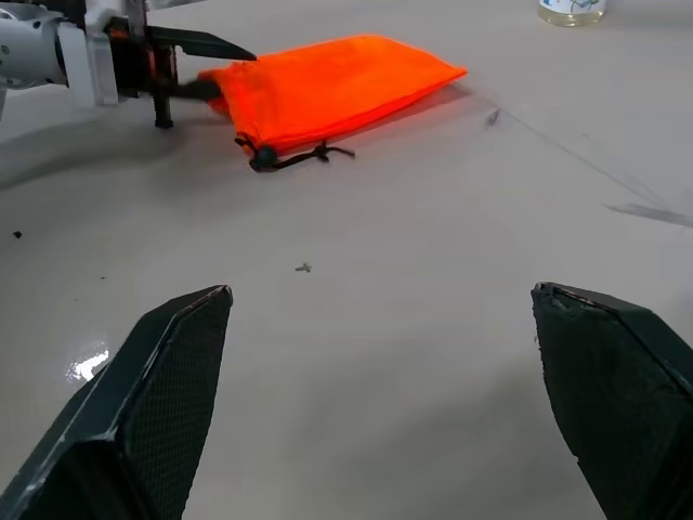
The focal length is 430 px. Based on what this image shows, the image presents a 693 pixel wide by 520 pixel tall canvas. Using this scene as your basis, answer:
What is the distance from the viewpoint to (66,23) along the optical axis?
29.0cm

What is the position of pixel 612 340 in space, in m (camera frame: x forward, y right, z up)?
(0.071, 0.046, -0.013)

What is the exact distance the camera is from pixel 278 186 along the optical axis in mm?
289

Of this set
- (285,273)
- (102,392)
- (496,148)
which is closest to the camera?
(102,392)

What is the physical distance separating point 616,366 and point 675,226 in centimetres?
22.0

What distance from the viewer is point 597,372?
74mm

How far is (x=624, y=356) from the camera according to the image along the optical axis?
0.068 m

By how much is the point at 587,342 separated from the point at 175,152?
320 mm

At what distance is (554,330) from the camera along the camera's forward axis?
8.8cm

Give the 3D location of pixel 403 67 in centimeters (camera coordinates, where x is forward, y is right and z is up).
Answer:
(35.8, 5.4, 16.3)

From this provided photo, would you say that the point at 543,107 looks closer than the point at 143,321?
No

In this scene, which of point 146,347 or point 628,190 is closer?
point 146,347

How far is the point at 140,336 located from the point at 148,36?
314mm

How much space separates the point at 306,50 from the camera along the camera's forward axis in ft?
1.311

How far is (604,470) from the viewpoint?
0.071 meters

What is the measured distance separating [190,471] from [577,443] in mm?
70

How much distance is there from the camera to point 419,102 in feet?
1.179

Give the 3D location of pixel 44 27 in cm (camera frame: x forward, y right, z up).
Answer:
(29.2, -20.3, 16.1)

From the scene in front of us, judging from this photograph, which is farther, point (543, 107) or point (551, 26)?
point (551, 26)

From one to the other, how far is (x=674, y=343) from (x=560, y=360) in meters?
0.023

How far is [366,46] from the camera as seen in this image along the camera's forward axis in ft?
1.307

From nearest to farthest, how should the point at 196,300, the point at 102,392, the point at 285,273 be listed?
1. the point at 102,392
2. the point at 196,300
3. the point at 285,273

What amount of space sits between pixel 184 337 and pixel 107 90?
0.293m
